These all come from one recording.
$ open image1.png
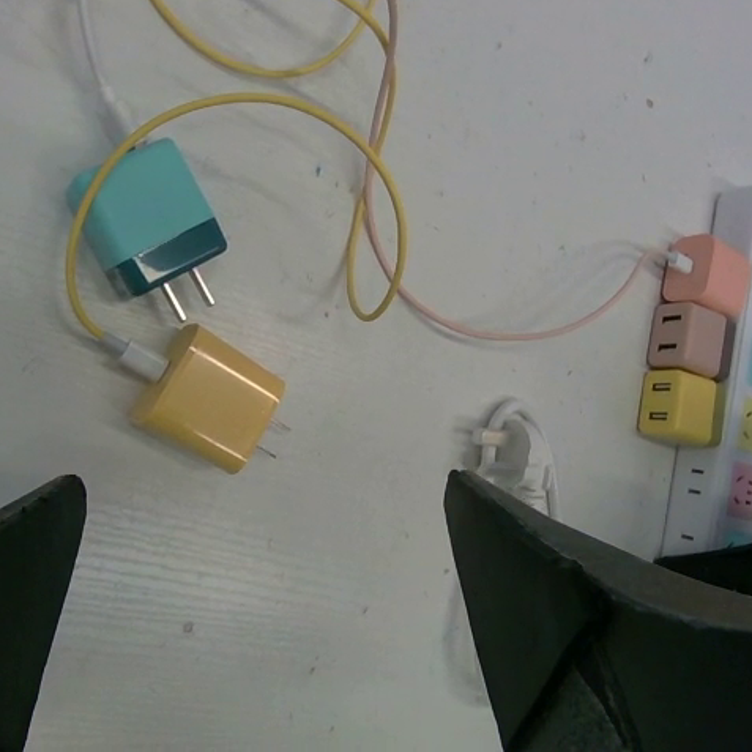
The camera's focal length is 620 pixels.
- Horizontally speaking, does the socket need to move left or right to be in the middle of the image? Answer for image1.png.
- Left
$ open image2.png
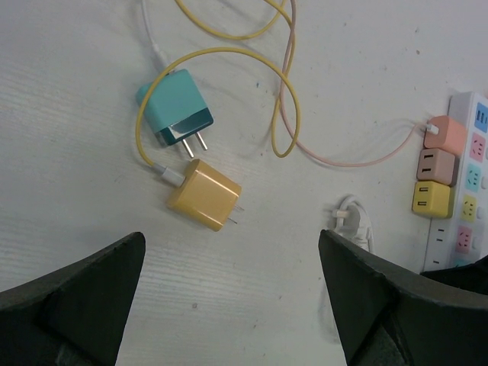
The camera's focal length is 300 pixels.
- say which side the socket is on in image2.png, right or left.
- Right
